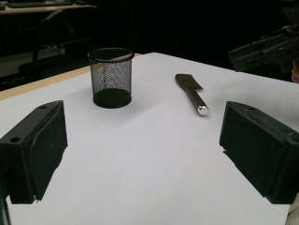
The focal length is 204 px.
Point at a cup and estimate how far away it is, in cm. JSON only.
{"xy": [111, 78], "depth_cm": 37.6}
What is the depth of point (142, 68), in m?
0.612
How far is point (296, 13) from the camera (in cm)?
30.7
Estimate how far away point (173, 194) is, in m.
0.240
